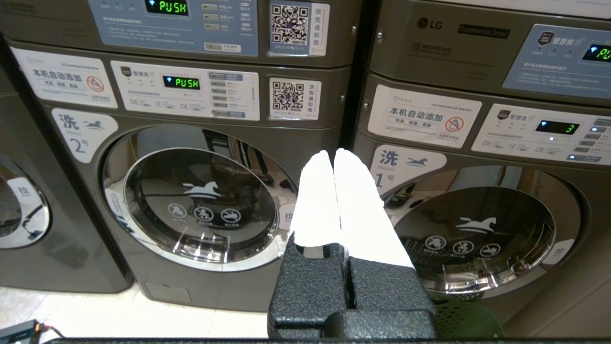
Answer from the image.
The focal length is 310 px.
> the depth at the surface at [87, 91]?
0.633 m
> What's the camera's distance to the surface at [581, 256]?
0.839 m
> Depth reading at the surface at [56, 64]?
0.601 m
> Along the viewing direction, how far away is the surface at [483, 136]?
0.606 m
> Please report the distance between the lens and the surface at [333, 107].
0.645 m
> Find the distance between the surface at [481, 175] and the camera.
0.676 m
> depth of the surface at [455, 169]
0.668 m
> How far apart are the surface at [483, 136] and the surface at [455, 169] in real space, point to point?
0.093 m
